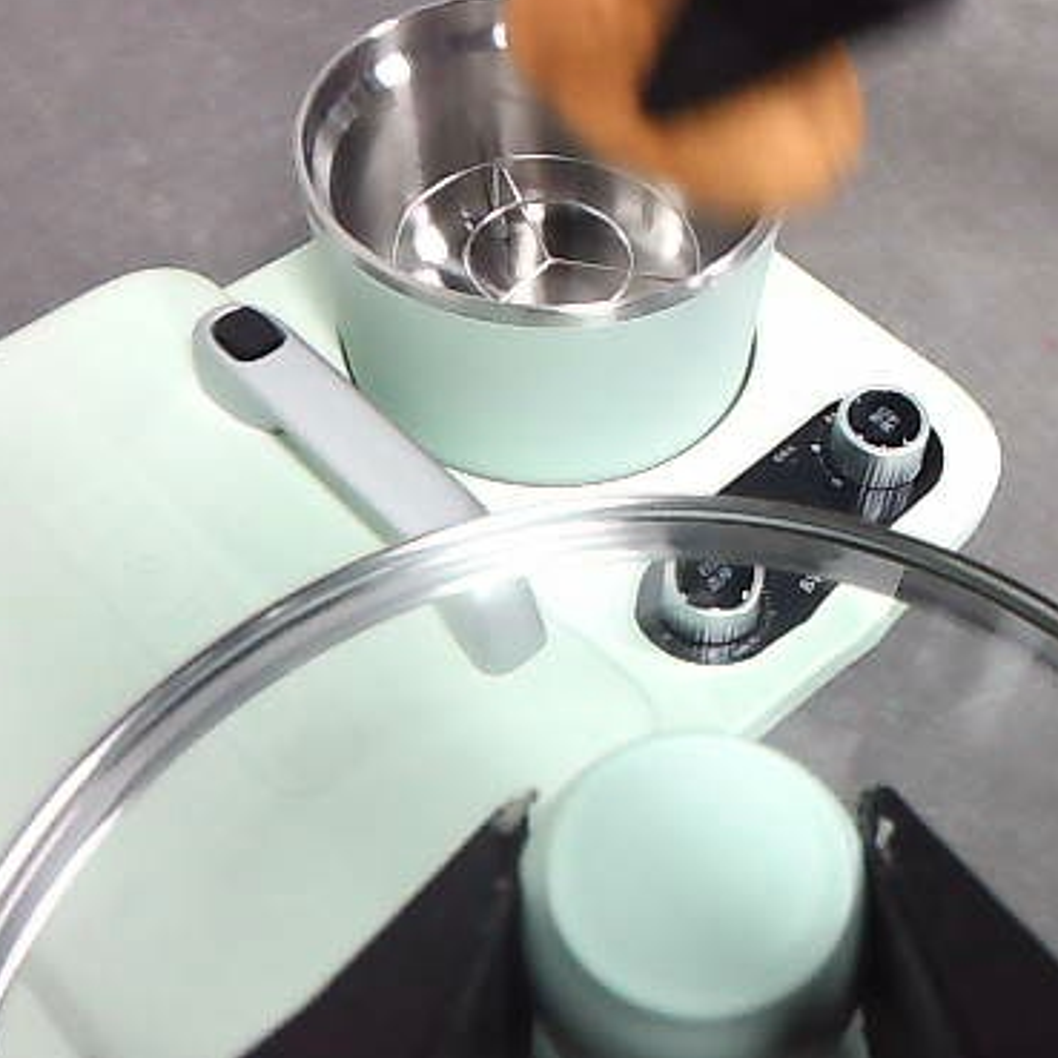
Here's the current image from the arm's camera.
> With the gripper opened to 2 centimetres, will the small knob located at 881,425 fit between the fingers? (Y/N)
N
